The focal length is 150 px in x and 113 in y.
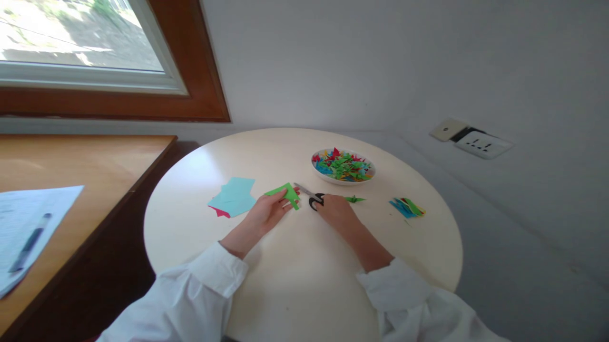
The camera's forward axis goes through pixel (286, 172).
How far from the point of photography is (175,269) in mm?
210

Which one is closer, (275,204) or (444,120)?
(275,204)

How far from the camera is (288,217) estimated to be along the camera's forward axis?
34.4 centimetres

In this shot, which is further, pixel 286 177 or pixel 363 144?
pixel 363 144

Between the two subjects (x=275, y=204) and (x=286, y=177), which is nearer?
(x=275, y=204)

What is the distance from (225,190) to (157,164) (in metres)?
0.322

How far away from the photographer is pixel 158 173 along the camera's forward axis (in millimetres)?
543

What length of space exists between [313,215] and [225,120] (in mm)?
626

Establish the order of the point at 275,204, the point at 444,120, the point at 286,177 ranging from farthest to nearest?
the point at 444,120 → the point at 286,177 → the point at 275,204

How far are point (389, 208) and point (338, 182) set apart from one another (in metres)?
0.154

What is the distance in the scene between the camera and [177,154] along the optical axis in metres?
0.699

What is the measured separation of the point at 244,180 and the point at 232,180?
0.035 metres

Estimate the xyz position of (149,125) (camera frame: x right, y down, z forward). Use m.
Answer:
(-0.606, -0.276, 0.675)

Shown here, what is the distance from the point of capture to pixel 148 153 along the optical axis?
1.720 feet

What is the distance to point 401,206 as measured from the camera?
1.295ft

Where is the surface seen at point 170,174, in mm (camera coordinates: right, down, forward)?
(-326, 7, 429)

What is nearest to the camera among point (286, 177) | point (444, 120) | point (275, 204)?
point (275, 204)

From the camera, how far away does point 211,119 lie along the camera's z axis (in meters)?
0.651

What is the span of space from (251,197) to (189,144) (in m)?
0.569

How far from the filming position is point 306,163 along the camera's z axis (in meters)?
0.500

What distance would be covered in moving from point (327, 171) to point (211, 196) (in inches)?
12.92

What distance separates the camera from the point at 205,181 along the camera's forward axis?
1.375 feet

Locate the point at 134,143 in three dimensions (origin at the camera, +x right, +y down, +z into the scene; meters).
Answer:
(-0.568, -0.147, 0.569)
